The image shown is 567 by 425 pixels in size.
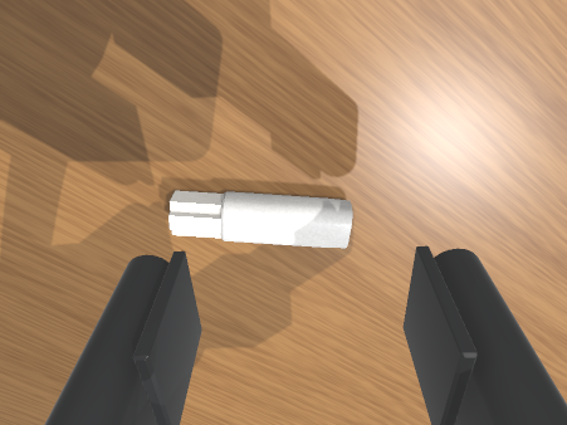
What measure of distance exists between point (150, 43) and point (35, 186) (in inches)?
2.30

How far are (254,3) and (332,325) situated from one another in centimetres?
11.1

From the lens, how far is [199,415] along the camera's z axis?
0.606 ft

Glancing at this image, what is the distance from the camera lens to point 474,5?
98mm

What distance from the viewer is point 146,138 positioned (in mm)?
116

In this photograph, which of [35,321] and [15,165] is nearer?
[15,165]

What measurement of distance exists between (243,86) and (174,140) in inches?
1.00

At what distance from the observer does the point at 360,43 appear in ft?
0.336

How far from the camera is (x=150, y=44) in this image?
103mm

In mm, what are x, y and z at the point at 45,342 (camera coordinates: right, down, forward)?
(-93, 51, 161)

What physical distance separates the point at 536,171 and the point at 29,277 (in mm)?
168

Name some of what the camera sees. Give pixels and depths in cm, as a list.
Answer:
- plug (262, 218): 11.6 cm

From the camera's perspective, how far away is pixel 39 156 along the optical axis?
119 millimetres

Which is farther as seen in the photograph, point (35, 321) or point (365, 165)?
point (35, 321)

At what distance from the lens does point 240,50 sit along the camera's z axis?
104 millimetres

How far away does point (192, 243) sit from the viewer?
0.135 meters

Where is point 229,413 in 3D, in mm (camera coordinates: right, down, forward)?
(-24, 89, 184)
